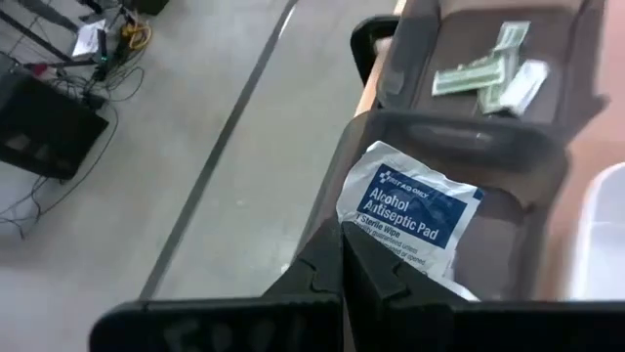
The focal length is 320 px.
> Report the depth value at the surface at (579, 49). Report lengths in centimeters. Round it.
The depth is 27cm.
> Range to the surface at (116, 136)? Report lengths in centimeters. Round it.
About 207cm.
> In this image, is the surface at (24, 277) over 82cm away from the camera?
Yes.
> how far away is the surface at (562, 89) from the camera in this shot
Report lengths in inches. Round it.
Its depth is about 10in.
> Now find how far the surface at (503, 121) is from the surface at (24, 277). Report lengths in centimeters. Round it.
About 257cm, straight-line.
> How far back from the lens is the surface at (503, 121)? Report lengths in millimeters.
Approximately 198mm.
